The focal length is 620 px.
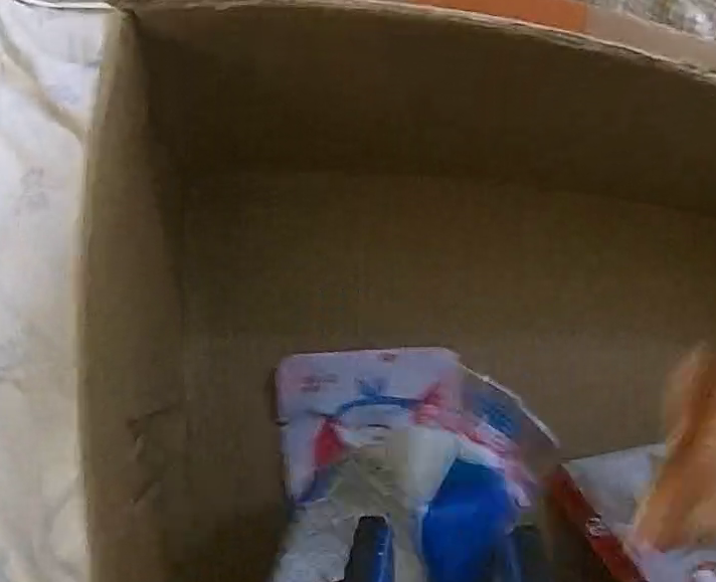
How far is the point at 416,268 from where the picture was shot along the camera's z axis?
0.212 m

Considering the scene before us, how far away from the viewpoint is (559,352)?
0.710 ft

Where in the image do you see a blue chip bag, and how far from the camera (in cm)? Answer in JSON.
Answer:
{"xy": [431, 546], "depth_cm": 11.9}

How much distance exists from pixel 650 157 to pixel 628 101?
4.5cm

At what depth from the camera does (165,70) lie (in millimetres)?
128

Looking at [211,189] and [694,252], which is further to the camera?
[694,252]

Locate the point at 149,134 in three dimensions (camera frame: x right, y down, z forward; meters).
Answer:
(-0.049, -0.037, 0.136)

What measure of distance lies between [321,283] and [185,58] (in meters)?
0.099

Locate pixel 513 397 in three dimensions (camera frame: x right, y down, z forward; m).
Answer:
(0.055, 0.037, 0.212)

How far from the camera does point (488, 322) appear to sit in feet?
0.701

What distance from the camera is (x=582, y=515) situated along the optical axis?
20.3 cm

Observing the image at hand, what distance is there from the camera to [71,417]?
224 millimetres

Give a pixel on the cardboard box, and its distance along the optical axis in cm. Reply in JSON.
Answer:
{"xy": [542, 244], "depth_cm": 22.0}

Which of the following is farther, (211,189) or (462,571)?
(211,189)

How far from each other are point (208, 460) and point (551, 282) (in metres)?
0.136

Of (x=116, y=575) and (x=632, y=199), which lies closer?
(x=116, y=575)

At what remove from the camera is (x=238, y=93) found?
0.146 m

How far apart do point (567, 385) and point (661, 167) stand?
0.086m

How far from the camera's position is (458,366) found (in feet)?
0.687
